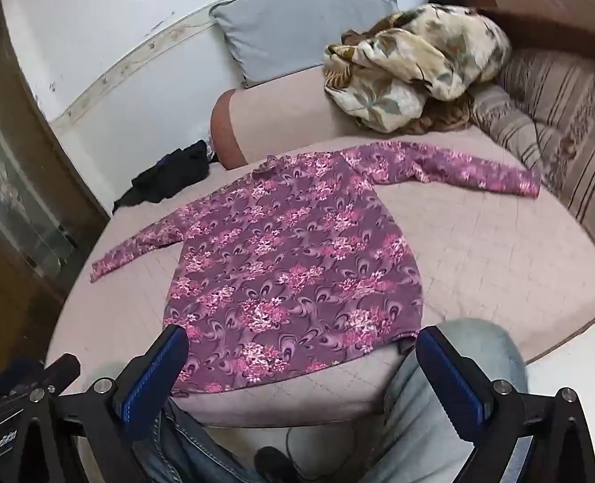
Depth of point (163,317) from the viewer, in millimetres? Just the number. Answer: 465
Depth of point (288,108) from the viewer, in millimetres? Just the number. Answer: 802
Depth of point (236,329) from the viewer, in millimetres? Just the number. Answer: 396
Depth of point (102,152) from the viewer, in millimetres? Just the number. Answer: 1022
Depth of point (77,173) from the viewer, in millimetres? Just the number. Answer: 979
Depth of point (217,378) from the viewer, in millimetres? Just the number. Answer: 350
